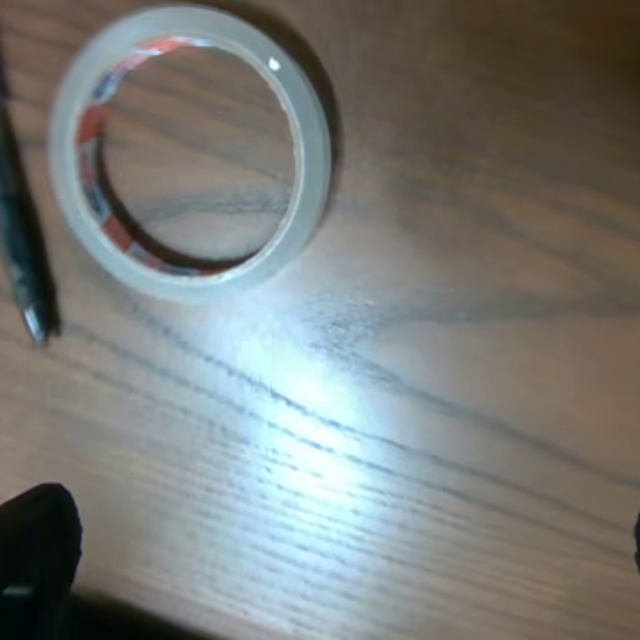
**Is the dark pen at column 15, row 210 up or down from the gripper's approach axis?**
up

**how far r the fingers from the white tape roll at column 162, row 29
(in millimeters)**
159 millimeters

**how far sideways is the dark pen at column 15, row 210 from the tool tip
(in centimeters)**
12.2 centimeters to the left

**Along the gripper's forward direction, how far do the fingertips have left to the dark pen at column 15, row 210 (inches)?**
5.2 inches

